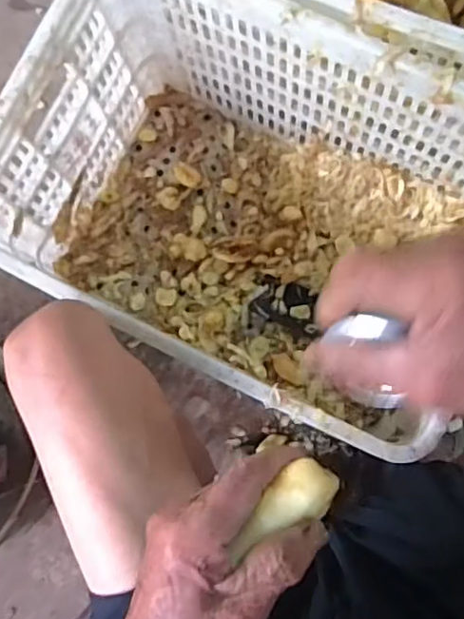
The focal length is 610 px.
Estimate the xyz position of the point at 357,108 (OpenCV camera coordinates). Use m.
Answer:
(0.146, -0.232, 0.714)

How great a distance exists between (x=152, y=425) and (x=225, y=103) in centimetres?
53.0

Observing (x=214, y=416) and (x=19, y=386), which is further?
(x=214, y=416)

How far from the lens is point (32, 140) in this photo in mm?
687

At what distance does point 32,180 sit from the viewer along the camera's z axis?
71.9 cm

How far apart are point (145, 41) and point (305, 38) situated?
25.7 cm

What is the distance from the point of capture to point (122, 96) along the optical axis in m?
0.832

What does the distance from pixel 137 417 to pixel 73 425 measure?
0.052m

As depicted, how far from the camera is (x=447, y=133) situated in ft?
2.178

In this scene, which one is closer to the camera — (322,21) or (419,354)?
(419,354)

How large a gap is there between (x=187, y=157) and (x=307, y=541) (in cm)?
68.4

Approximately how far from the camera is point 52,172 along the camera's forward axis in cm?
75.2

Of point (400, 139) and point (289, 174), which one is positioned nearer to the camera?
point (400, 139)

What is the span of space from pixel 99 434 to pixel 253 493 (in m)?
0.208

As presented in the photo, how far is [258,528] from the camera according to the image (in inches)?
12.40

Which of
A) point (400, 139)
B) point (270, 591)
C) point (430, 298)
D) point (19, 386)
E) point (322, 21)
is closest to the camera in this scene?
point (430, 298)

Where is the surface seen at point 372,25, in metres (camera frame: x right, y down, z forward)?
(0.146, -0.295, 0.642)

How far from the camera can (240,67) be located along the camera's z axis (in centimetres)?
76.9

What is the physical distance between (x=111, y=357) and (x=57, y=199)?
1.166 feet

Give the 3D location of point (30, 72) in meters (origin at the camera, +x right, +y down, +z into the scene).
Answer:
(-0.201, -0.237, 0.634)

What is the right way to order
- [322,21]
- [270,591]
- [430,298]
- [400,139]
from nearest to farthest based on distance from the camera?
[430,298] < [270,591] < [322,21] < [400,139]

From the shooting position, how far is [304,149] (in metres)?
0.853

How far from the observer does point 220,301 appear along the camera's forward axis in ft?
2.788
